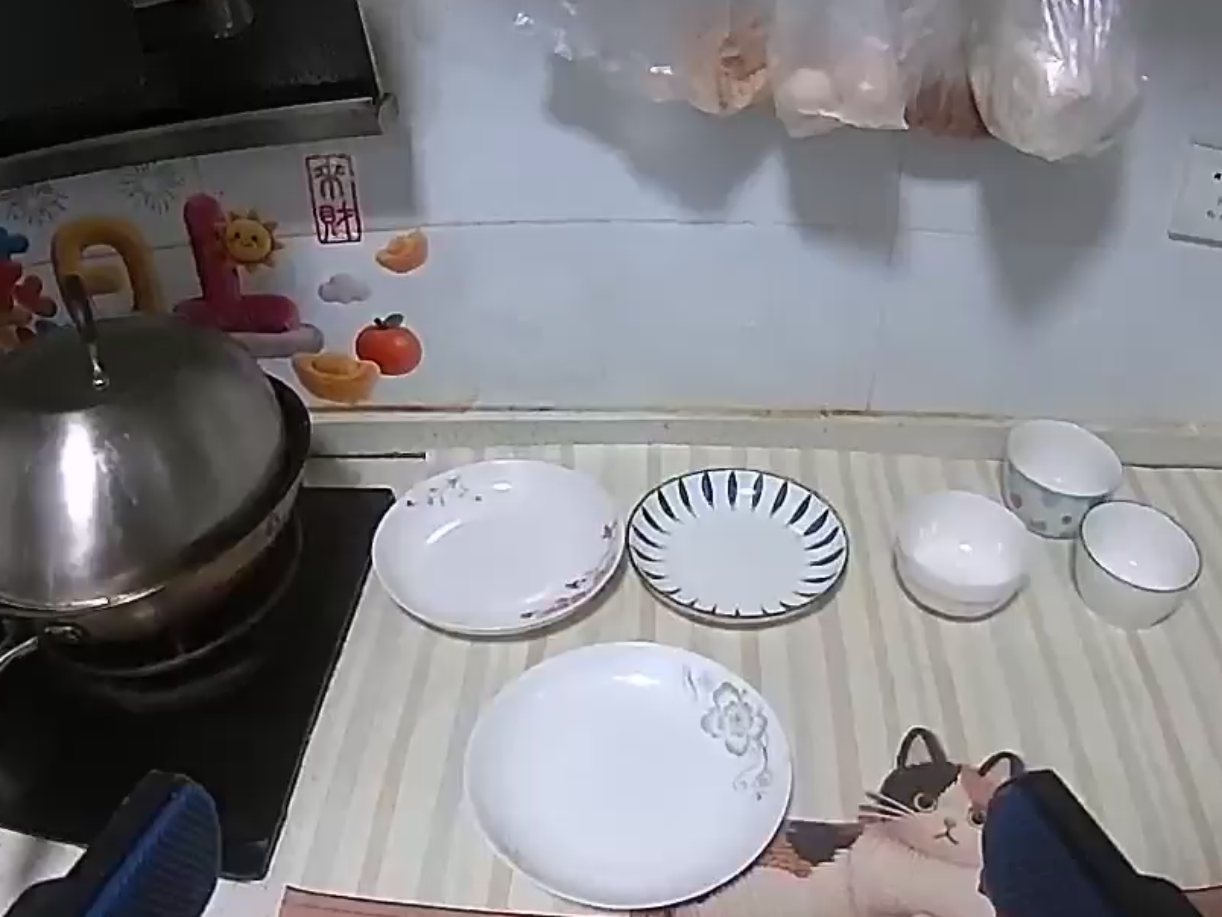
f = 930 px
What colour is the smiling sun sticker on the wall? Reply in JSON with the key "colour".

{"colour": "yellow"}

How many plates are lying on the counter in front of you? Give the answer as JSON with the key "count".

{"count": 3}

will need to grip the blue-striped plate located at 736,546, how wide is it
In centimetres, please. Round it. Digits only.

20

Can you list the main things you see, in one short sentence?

I see a lidded wok on a stove, some plates and bowls on a striped mat, wall stickers and hanging plastic bags.

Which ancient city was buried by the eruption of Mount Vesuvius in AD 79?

Pompeii

